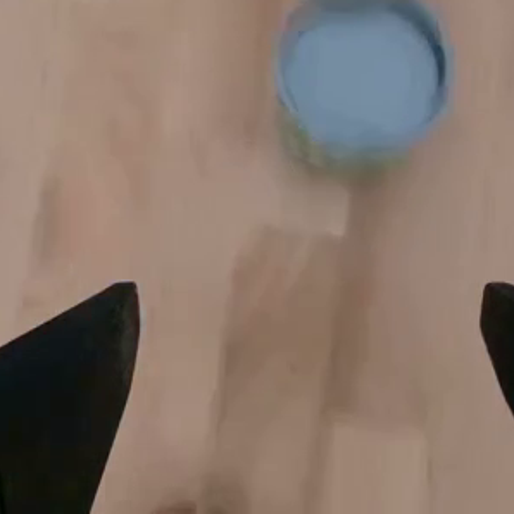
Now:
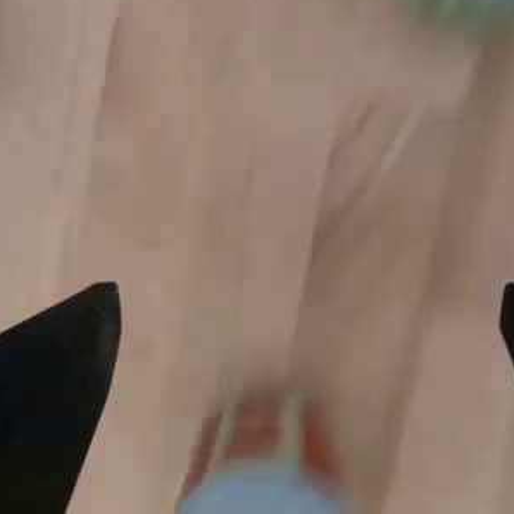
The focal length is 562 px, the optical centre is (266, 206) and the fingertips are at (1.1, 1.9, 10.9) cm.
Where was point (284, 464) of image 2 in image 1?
out of view
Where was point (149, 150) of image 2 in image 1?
[76, 284]
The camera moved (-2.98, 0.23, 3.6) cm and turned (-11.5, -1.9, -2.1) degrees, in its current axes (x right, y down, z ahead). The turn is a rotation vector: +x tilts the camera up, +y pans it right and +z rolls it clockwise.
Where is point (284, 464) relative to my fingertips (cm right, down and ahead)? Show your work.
Match in image 1: out of view, so can't triangulate
Estimated depth ~ 17.8 cm
Right of the camera = (x - centre x) * depth / focal length = (284 - 266) * 17.8 / 562 = 0.6 cm
Down from the camera = (y - centre y) * depth / focal length = (464 - 206) * 17.8 / 562 = 8.2 cm
Offset = (right, down, depth) - fingertips = (0.6, 8.2, 17.8) - (1.1, 1.9, 10.9) = (-0.5, 6.3, 6.9) cm
If I closed now, would that point be between the fingertips? no
